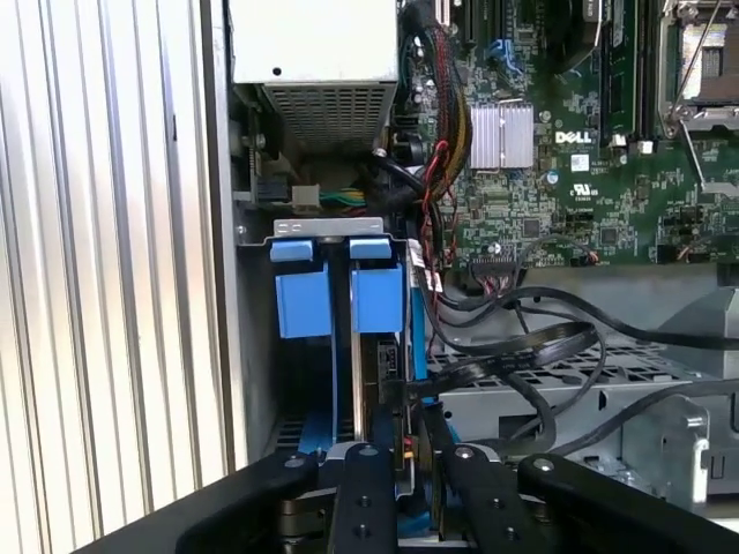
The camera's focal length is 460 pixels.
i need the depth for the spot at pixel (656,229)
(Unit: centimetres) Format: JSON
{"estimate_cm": 33.7}
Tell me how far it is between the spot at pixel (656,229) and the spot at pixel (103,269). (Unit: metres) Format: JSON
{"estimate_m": 0.404}
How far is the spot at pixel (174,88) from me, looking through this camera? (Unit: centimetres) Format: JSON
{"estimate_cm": 32.0}
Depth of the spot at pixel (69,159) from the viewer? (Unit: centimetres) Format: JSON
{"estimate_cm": 31.7}
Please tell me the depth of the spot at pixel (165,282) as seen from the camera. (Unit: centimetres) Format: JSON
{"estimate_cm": 32.8}
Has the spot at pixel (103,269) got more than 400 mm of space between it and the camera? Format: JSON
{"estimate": false}
